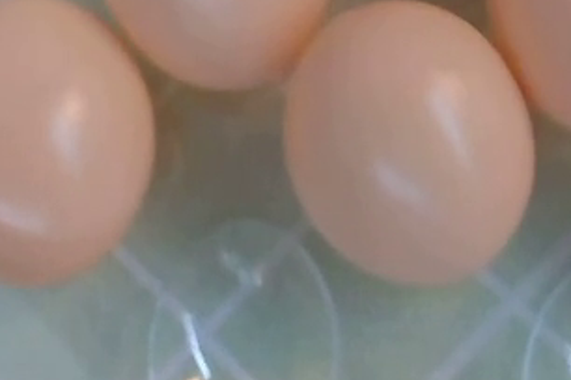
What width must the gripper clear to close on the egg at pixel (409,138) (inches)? 1.6
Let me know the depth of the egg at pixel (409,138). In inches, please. 7.0
